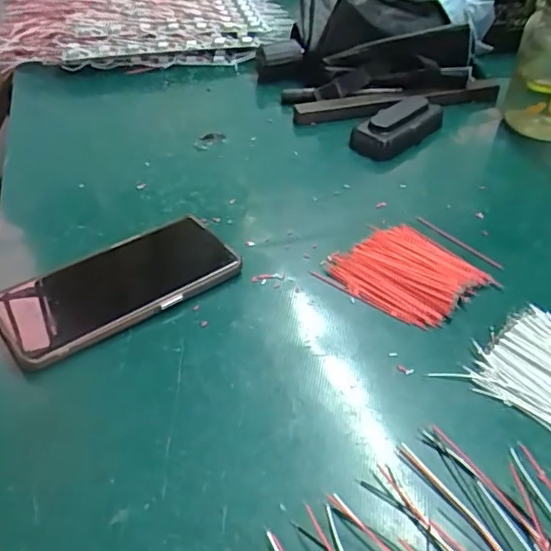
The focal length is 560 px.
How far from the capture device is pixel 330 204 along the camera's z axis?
0.490 meters

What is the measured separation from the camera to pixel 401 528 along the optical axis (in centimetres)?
28.0

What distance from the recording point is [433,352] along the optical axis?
36.4 cm

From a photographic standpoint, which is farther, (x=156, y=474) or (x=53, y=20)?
(x=53, y=20)

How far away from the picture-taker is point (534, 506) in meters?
0.285

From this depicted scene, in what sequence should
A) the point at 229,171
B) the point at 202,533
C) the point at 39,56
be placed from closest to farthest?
the point at 202,533 → the point at 229,171 → the point at 39,56

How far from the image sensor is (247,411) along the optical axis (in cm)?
32.9

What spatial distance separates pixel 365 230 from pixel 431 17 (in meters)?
0.289

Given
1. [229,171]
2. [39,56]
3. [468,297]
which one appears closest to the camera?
[468,297]

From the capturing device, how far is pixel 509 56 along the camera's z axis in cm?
65.6

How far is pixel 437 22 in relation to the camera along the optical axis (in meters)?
0.596

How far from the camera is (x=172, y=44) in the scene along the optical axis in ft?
2.235

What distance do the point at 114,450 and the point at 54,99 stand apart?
0.488 metres

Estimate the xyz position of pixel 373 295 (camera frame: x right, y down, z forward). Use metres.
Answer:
(0.070, 0.014, 0.400)

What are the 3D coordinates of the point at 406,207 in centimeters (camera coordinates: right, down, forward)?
(11.1, -5.7, 47.3)

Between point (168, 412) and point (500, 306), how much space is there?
240 mm

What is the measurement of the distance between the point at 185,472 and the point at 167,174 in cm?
29.4

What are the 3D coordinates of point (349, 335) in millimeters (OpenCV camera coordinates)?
(49, 40, 373)

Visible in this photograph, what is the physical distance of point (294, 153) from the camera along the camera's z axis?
0.540 m

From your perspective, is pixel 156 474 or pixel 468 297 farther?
pixel 468 297

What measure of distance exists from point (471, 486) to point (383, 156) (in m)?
0.326

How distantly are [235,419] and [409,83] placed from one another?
1.412 ft
